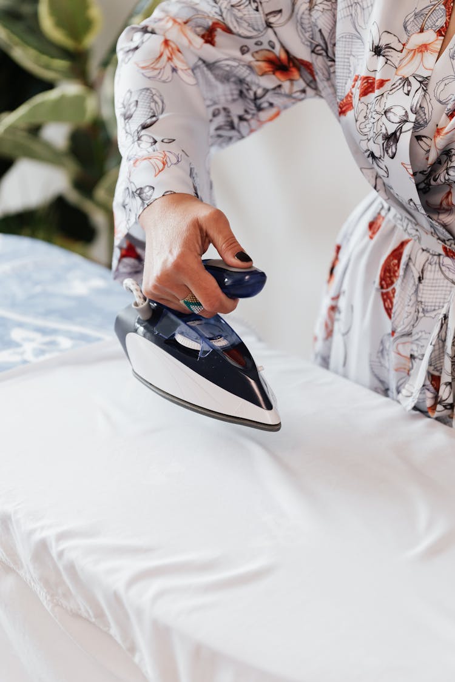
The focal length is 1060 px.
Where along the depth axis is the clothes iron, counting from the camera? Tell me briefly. 46.9 inches or so.
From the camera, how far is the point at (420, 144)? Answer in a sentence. It's 44.8 inches away.
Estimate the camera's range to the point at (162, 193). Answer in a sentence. I'd say 46.6 inches.
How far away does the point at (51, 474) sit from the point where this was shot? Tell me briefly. 44.1 inches, roughly.
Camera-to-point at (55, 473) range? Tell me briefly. Approximately 44.2 inches.
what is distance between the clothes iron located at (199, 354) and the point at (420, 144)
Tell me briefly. Roughly 13.2 inches.
